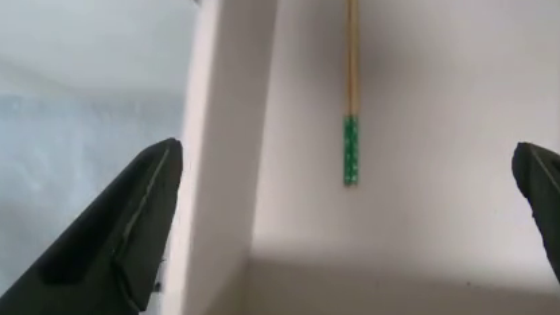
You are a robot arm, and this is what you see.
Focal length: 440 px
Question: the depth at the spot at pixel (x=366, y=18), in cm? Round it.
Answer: 46 cm

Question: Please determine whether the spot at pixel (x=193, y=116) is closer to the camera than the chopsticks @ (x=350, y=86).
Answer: yes

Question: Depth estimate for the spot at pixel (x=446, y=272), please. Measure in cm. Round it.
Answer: 42 cm

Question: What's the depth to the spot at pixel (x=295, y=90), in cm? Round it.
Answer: 47 cm

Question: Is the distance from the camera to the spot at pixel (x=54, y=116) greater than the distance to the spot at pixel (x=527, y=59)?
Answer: yes

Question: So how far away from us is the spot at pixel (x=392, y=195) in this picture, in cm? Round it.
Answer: 45 cm

